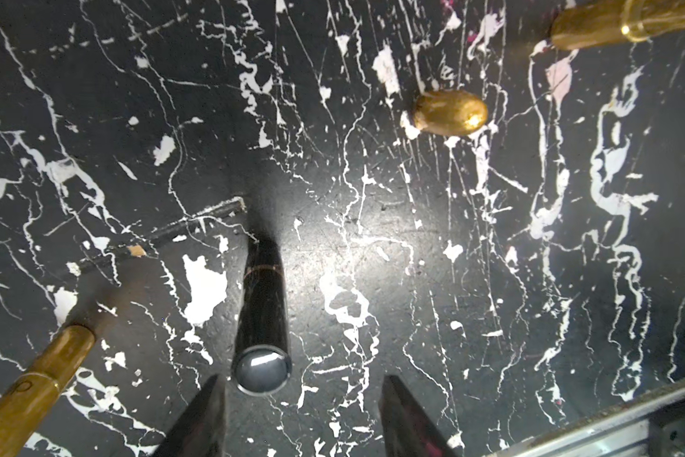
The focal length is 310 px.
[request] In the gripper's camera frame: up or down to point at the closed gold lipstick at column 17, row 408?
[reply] down
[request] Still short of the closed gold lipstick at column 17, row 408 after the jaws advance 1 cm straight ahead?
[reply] yes
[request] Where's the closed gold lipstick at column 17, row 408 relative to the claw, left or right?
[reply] left
